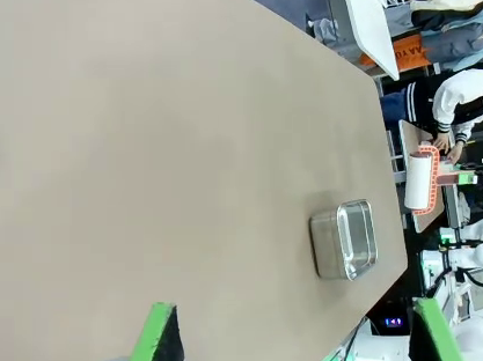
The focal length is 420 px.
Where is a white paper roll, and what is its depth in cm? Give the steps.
Position in the image: (419, 164)
Opposite edges: (416, 210), (419, 156)
Apparent size = √((419 - 416)² + (210 - 156)²) = 54 px
Real size ≈ 10.1 cm
Depth = focal length · real size / apparent size = 420 · 10.1 / 54 = 78.6 cm
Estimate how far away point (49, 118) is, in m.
0.292
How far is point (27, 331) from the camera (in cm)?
24.7
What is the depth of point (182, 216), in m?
0.419
